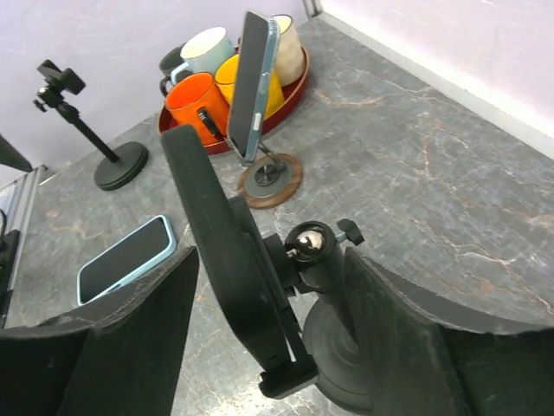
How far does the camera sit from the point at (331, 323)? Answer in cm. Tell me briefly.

Approximately 30.1 centimeters.

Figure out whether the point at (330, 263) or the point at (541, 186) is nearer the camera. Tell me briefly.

The point at (330, 263).

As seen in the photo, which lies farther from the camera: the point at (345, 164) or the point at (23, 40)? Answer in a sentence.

The point at (23, 40) is farther.

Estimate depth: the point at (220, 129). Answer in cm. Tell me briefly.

53.2 centimeters.

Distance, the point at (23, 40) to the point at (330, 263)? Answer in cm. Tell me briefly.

About 75.7 centimeters apart.

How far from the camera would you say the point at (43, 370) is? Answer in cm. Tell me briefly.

Roughly 5.1 centimeters.

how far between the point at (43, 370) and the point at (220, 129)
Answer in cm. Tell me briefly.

Looks like 50.5 centimeters.

